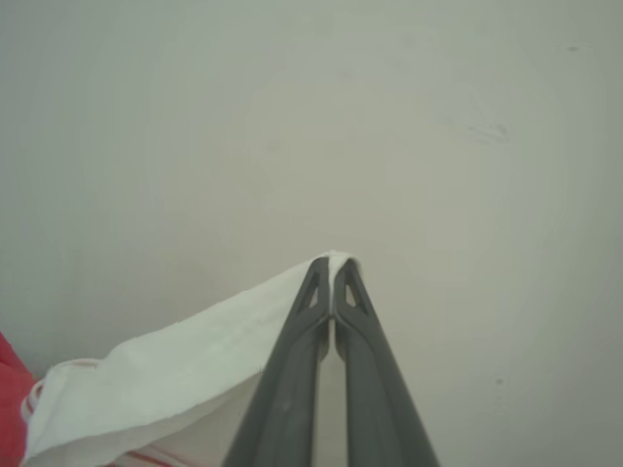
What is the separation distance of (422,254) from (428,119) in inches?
6.52

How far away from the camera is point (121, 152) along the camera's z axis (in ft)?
1.634

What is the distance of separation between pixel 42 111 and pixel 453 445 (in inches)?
31.56

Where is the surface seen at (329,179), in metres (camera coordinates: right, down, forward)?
(0.024, -0.072, 0.423)

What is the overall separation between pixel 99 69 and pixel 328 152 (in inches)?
14.06

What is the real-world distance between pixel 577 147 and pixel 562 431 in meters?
0.382

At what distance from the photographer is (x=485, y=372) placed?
39.7 cm

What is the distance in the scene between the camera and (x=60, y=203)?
537 mm

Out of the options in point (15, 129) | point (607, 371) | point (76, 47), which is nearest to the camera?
point (607, 371)

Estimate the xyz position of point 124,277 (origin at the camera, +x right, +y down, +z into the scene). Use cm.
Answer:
(-29.5, 7.1, 52.1)

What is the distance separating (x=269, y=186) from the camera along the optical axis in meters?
0.446

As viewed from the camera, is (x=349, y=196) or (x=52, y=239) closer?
(x=349, y=196)

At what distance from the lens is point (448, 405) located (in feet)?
1.356

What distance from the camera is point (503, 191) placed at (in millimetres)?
336

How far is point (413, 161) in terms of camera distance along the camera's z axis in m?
0.366

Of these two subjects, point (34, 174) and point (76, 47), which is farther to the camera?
point (34, 174)

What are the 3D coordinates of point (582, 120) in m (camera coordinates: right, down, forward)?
(0.283, -0.120, 0.305)

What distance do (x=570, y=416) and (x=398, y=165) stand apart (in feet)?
1.370

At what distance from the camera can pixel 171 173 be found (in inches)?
18.94

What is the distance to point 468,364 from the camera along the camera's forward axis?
0.402m

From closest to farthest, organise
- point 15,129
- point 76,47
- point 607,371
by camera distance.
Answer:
point 607,371, point 76,47, point 15,129

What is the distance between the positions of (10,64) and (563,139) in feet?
2.569

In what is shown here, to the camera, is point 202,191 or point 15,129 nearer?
point 202,191
